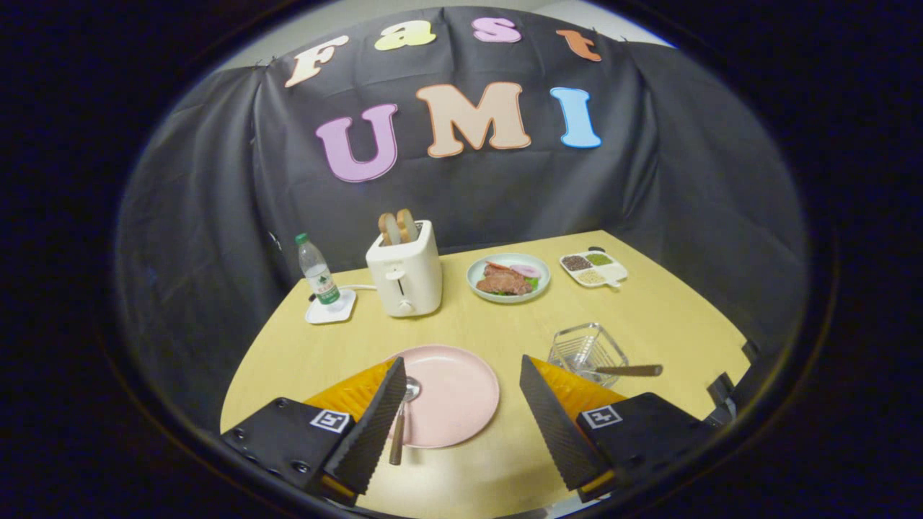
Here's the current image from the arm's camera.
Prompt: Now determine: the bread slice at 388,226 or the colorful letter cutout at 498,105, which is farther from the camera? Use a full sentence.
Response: Comparing the bread slice at 388,226 with the colorful letter cutout at 498,105, the object at greater depth is the colorful letter cutout.

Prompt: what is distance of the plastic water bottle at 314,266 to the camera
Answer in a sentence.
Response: The distance from the camera to the plastic water bottle at 314,266 comes out to 46.8cm.

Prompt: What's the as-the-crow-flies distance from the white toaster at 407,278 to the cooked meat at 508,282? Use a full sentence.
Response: The segment joining the white toaster at 407,278 and the cooked meat at 508,282 has a length of 21.6cm.

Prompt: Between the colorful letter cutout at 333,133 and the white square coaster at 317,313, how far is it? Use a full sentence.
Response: Between the white square coaster at 317,313 and the colorful letter cutout at 333,133, the distance is 68.9cm.

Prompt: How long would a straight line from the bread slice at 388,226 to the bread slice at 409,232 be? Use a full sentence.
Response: Going straight from the bread slice at 388,226 to the bread slice at 409,232 covers 5.0cm.

